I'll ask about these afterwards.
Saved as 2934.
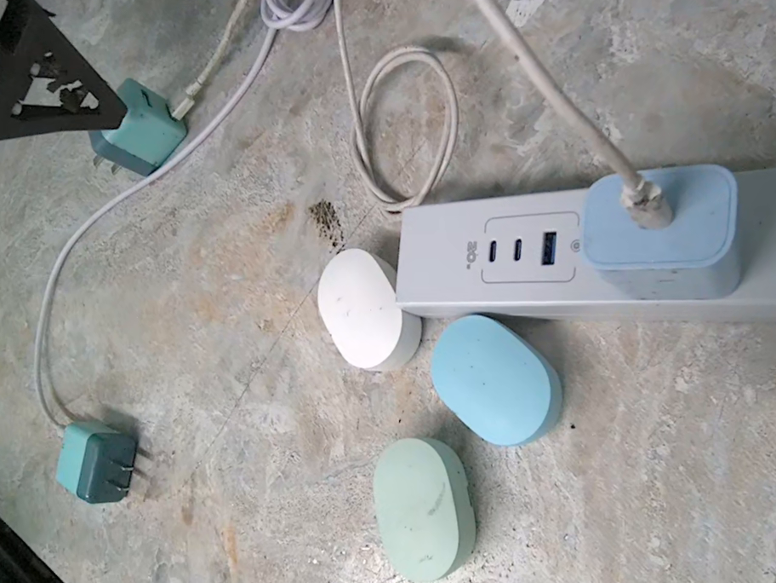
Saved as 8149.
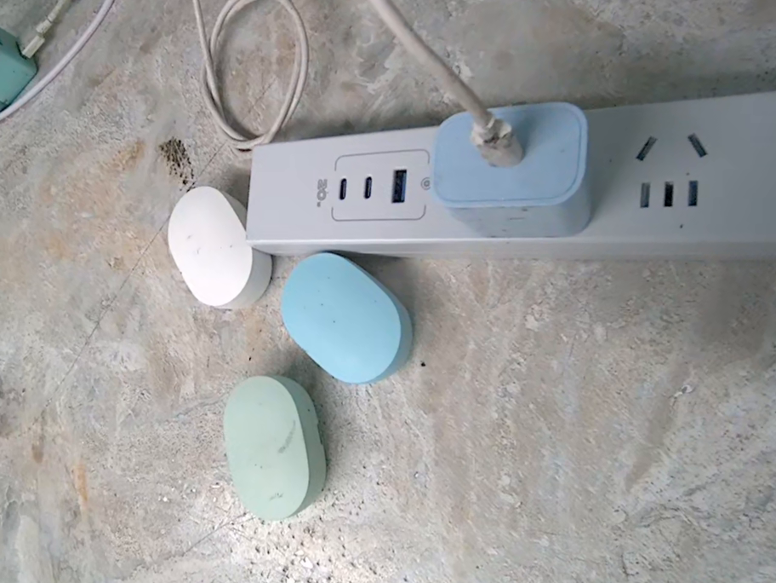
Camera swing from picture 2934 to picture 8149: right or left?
right

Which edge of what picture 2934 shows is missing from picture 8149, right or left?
left

